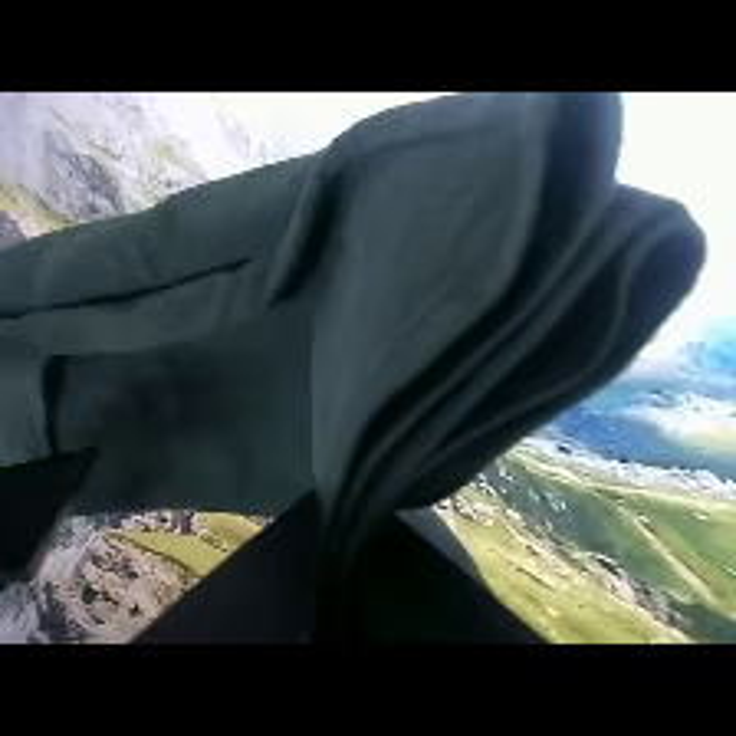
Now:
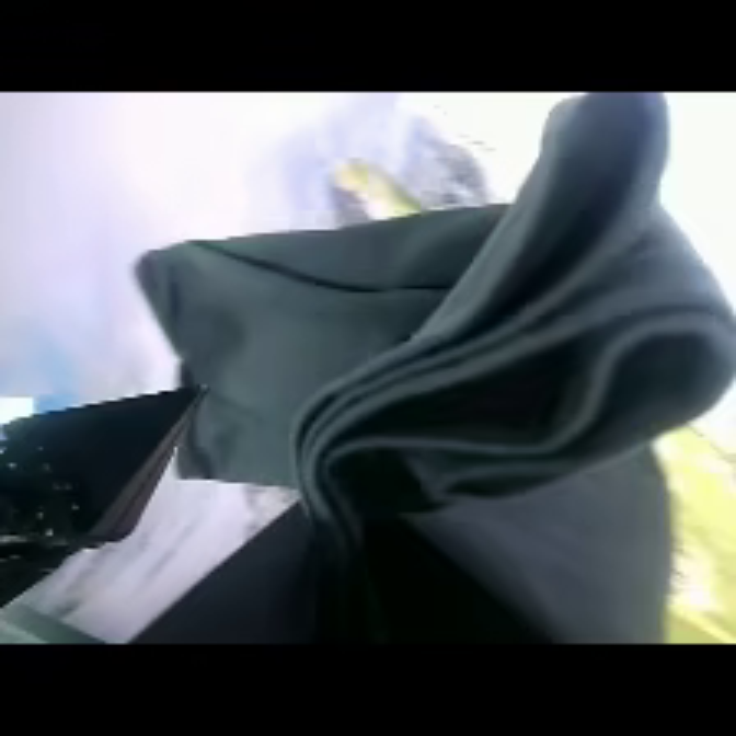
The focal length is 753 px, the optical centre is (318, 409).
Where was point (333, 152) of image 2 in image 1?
out of view
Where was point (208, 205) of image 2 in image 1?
out of view
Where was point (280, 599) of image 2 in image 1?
on the gripper
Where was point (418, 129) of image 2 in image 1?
[38, 149]
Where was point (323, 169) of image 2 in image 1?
out of view
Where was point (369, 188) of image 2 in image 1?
[11, 212]
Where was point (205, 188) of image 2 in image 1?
out of view
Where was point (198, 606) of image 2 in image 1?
on the gripper
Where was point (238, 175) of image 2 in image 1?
out of view
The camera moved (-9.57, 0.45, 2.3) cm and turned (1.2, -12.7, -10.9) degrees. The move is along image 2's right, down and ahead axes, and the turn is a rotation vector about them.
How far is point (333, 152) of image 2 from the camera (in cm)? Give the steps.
Same point in image 1: out of view, so can't triangulate
Depth ~ 52.2 cm
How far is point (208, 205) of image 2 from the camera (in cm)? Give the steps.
Same point in image 1: out of view, so can't triangulate
Depth ~ 62.2 cm
